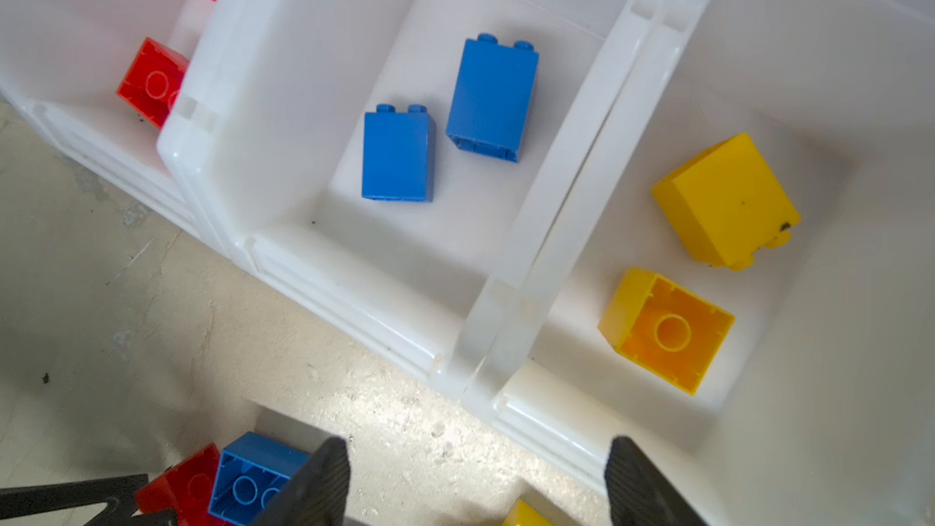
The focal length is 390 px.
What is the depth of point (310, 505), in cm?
7.5
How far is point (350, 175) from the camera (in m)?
0.206
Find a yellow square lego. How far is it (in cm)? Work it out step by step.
Pixel: (723, 201)
Endpoints: (695, 157), (755, 250)
Apparent span = √((755 − 695)² + (250 − 157)²) = 111 px
Real span ≈ 4.0 cm
Distance from the camera = focal length × real span ÷ apparent span = 390 × 4.0 ÷ 111 = 14.1 cm
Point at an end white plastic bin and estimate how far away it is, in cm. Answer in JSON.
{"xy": [878, 82], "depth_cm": 12.7}
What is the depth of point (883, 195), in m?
0.154
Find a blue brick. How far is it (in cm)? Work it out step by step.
Pixel: (490, 106)
Endpoints: (455, 87), (529, 104)
Apparent span = √((529 − 455)² + (104 − 87)²) = 76 px
Real span ≈ 3.2 cm
Distance from the camera = focal length × real span ÷ apparent span = 390 × 3.2 ÷ 76 = 16.4 cm
